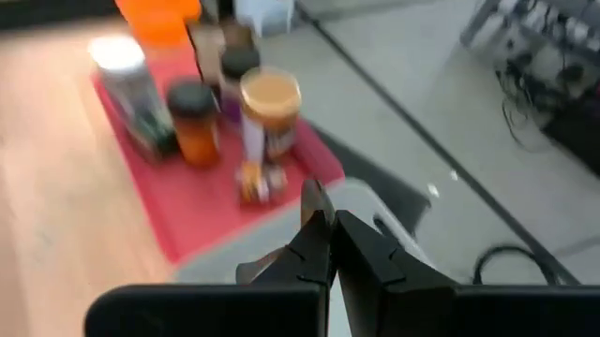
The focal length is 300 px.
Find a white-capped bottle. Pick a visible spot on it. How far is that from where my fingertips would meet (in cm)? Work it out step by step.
Where the fingertips would meet: pixel (330, 221), depth: about 10.9 cm
White-capped bottle: pixel (127, 80), depth: about 30.5 cm
Ahead = object depth - fingertip depth = 30.5 - 10.9 = 19.6 cm
Right of the fingertips: about -18.8 cm
Down from the fingertips: about -11.0 cm
Straight-line distance = sqrt(ahead^2 + right^2 + down^2) = sqrt(19.6^2 + (-18.8)^2 + (-11.0)^2) = 29.3 cm
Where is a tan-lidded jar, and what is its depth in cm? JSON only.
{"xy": [270, 98], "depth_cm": 29.2}
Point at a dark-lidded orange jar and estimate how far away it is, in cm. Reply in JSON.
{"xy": [195, 122], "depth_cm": 29.6}
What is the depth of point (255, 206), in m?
0.35
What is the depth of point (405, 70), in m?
2.03
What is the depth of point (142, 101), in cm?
33.2
